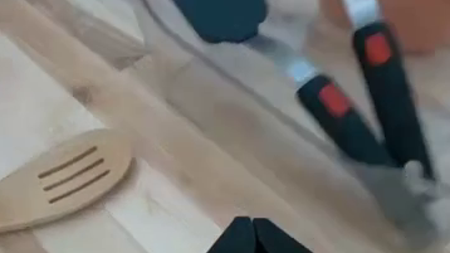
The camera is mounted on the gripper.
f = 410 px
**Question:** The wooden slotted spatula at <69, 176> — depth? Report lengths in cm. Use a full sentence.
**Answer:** The depth of the wooden slotted spatula at <69, 176> is 28.5 cm.

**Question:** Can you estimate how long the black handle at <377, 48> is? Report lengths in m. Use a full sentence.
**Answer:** The longest visible dimension of the black handle at <377, 48> is 0.089 m.

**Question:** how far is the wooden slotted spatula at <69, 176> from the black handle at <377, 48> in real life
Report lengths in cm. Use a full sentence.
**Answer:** The real-world distance between the black handle at <377, 48> and the wooden slotted spatula at <69, 176> is approximately 22.1 cm.

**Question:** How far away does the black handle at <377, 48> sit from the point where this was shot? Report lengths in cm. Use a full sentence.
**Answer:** The black handle at <377, 48> sits 25.7 cm from the camera.

